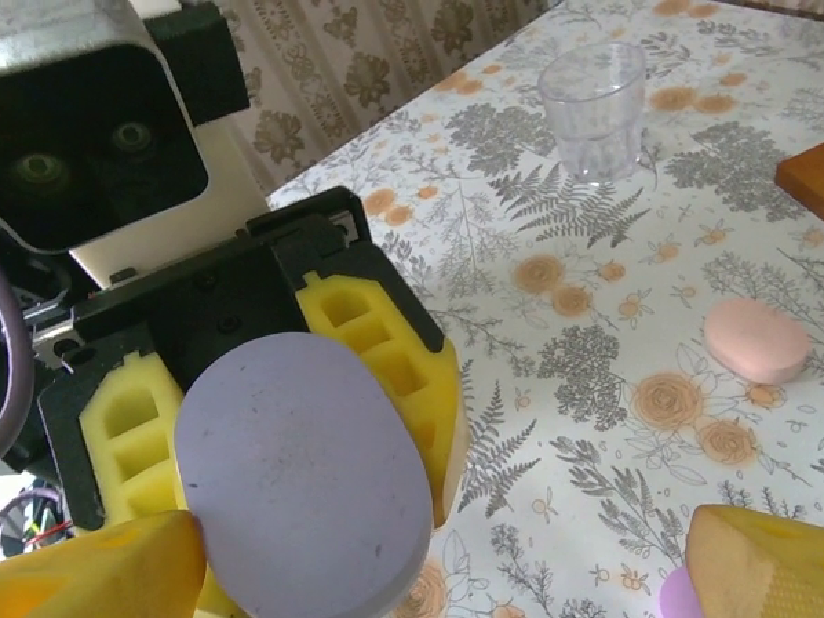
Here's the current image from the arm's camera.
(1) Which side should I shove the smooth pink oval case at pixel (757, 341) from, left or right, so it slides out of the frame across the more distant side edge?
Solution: right
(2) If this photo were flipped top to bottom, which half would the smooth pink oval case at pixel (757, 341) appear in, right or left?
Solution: right
